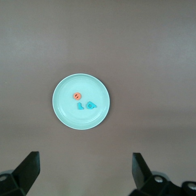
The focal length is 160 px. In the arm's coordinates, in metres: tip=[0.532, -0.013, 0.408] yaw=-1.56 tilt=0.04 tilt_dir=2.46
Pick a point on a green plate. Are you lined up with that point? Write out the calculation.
Green plate: pixel (64, 116)
Spot straight below the gripper: (96, 99)
Gap right in the image ≈ -0.117 m
Gap up in the image ≈ -0.062 m
Image right, in the arm's axes = (cos(yaw), sin(yaw)) = (cos(-1.56), sin(-1.56)) = (0.011, -1.000)
Image up, in the arm's axes = (-sin(yaw), cos(yaw)) = (1.000, 0.011)
Move = gap right * image right + gap up * image up = -0.117 * (0.011, -1.000) + (-0.062) * (1.000, 0.011) = (-0.063, 0.116) m
Goal = tip + move = (0.532, -0.013) + (-0.063, 0.116) = (0.469, 0.103) m
Length of the move = sqrt((-0.063)^2 + 0.116^2) = 0.132 m
Lined up (within 0.02 m)? 0.132 >= 0.02, so no
